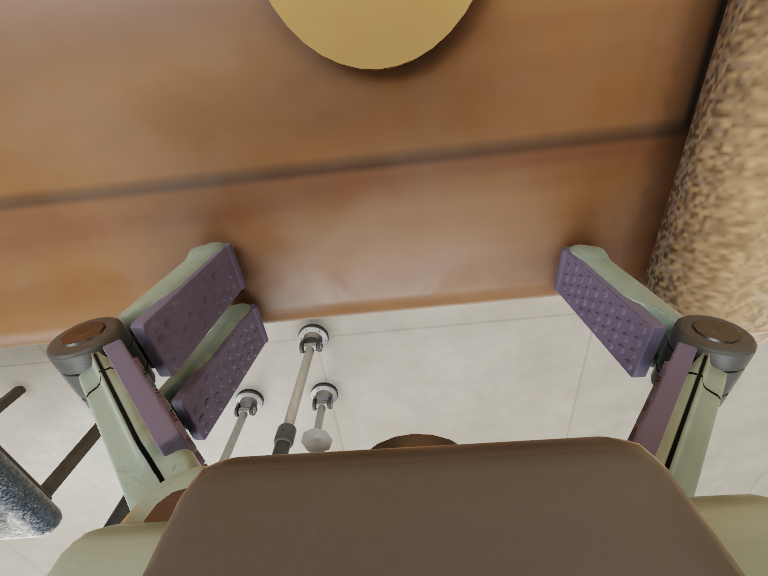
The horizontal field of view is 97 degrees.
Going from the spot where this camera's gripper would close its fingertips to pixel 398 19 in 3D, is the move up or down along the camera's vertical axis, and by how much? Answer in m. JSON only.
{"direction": "up", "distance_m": 0.066}

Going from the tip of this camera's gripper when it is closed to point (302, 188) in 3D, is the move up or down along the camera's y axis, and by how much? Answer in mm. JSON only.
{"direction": "up", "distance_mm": 30}

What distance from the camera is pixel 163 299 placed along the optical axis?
0.092 m

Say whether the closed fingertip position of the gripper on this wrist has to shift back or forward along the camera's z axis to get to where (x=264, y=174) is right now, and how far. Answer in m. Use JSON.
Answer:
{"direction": "back", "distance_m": 0.020}

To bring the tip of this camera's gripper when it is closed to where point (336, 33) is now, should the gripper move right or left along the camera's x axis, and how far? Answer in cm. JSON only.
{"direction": "left", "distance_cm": 1.8}

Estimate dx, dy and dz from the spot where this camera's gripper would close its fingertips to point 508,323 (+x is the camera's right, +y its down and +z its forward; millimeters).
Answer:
(394, 117, 962)

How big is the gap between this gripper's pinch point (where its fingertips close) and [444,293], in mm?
20

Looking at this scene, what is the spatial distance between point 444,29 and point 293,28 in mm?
39

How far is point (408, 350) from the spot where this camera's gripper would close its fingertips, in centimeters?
103.6

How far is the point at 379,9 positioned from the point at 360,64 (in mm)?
13

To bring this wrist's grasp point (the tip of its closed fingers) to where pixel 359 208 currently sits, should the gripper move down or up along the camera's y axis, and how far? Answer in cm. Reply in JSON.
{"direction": "up", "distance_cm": 2.4}

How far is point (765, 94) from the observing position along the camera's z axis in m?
0.079

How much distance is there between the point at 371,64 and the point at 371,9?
1.2cm

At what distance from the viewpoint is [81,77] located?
0.099 m

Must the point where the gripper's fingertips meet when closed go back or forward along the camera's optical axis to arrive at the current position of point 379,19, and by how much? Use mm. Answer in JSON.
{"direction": "back", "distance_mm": 44}

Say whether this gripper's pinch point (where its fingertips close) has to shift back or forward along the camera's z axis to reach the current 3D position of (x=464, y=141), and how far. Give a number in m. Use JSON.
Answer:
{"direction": "back", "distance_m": 0.024}

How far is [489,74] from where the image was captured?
3.92 inches

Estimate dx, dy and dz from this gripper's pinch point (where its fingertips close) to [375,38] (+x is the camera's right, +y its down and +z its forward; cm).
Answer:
(-0.8, -6.3, -4.2)

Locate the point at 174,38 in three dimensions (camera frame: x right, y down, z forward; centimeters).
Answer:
(-5.8, -6.9, 9.5)

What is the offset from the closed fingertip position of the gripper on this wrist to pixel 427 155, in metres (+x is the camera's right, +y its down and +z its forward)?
(0.008, -0.040, -0.022)
